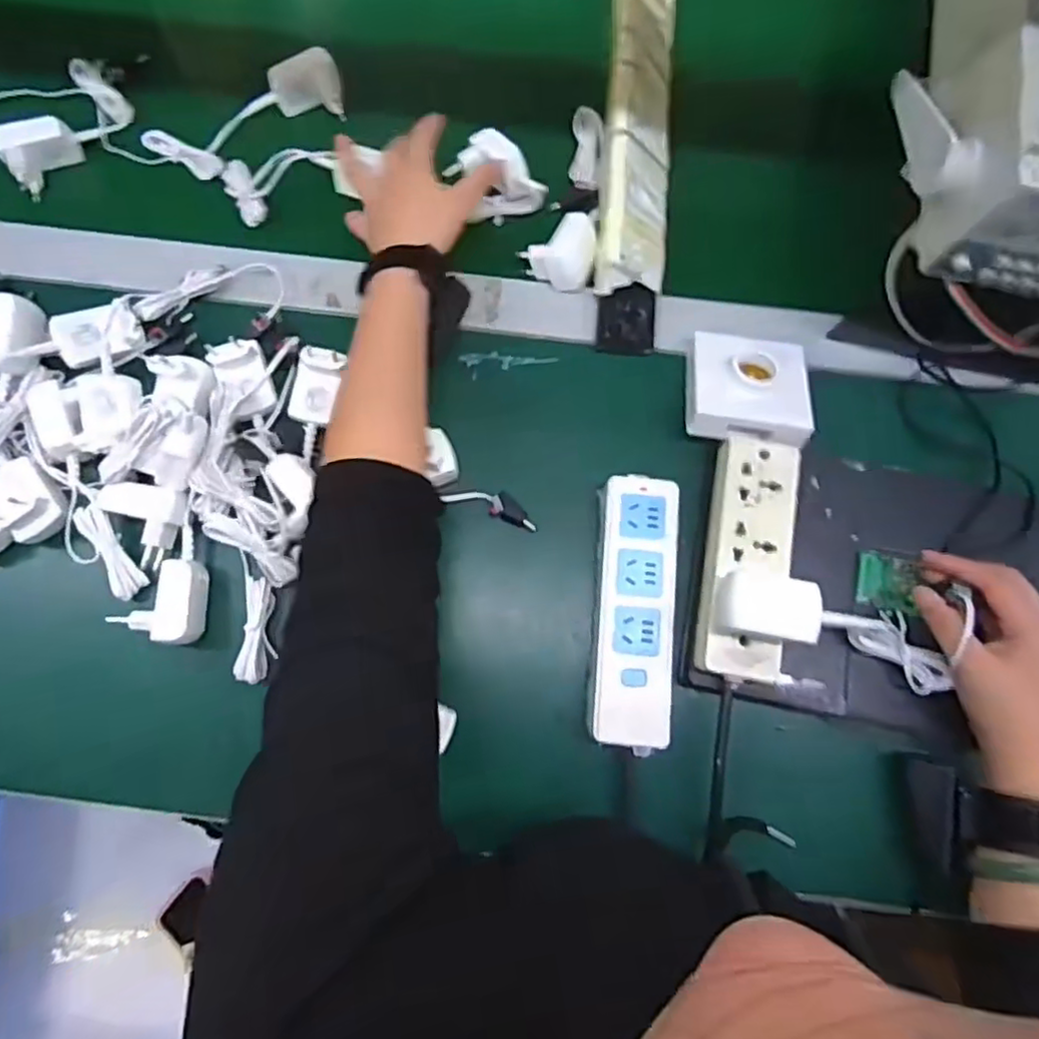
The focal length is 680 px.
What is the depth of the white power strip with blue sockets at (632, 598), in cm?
51.3
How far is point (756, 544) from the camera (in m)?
0.474
